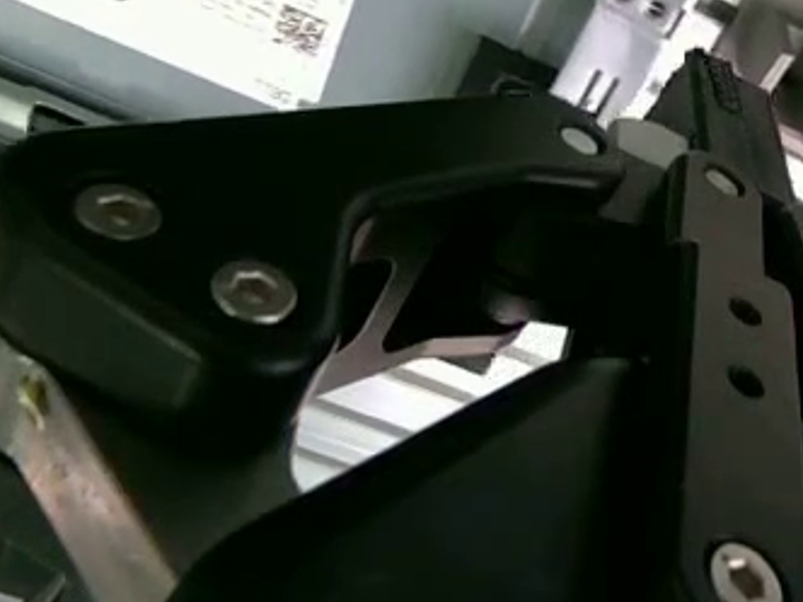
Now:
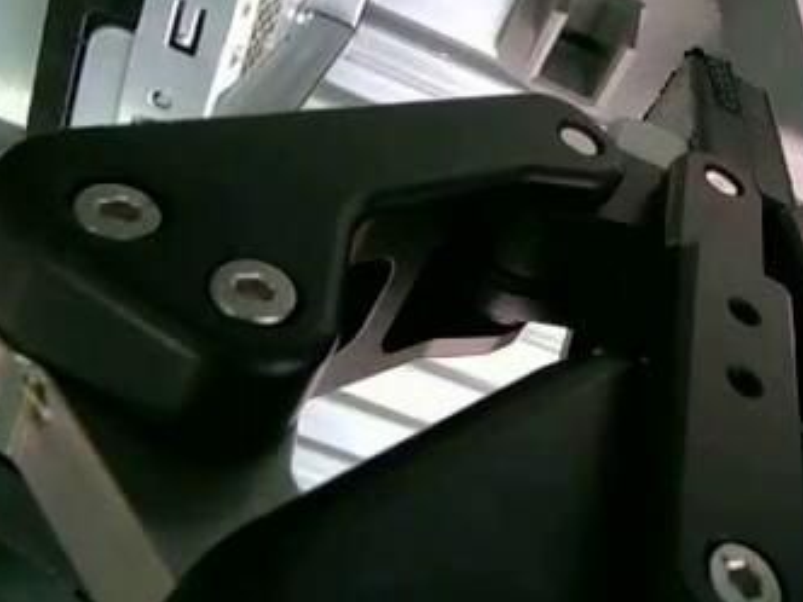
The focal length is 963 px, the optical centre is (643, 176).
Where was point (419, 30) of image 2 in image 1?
hidden
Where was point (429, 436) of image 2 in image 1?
on the gripper
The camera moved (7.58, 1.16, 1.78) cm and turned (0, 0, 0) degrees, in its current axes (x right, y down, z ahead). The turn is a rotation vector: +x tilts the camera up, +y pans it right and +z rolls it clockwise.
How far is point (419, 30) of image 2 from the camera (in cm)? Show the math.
Match in image 1: hidden, so can't triangulate
Depth by eye: about 36.2 cm
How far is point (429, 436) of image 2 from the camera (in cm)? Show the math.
Match in image 1: it moves with the camera, so can't triangulate
Depth by eye: about 7.7 cm
